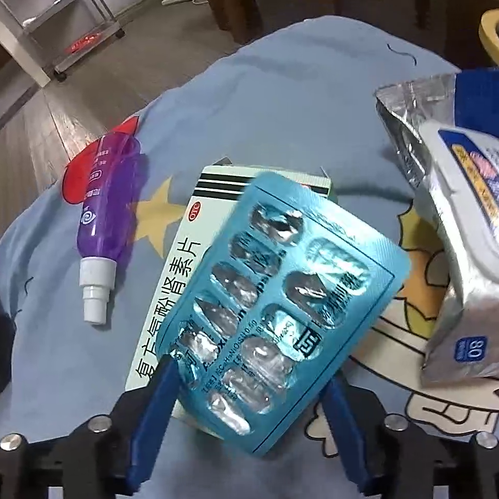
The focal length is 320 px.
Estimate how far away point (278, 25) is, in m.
0.65
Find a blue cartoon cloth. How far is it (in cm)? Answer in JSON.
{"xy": [304, 103], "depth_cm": 18.9}
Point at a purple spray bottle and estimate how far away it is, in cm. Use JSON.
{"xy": [109, 196], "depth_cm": 17.6}
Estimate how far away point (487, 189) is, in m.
0.10
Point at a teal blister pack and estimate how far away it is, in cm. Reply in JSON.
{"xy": [279, 310], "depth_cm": 10.4}
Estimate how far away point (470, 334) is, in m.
0.09
